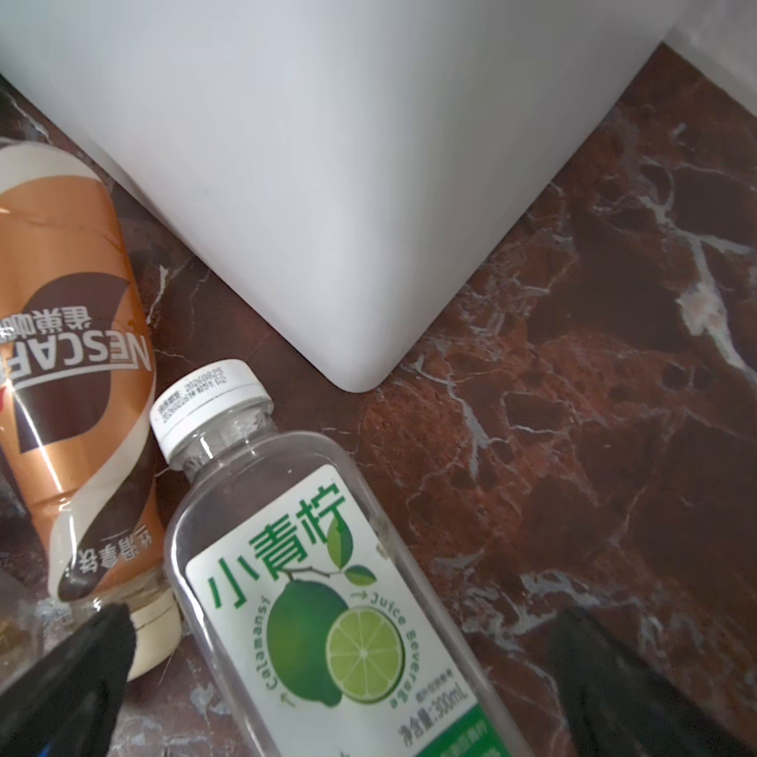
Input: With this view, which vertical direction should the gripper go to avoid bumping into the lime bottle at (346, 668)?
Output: Up.
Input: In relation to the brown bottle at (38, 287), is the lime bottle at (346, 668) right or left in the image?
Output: Right.
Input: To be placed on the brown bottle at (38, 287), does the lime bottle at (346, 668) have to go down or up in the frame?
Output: Up.
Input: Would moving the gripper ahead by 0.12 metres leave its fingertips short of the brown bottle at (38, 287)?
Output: No.
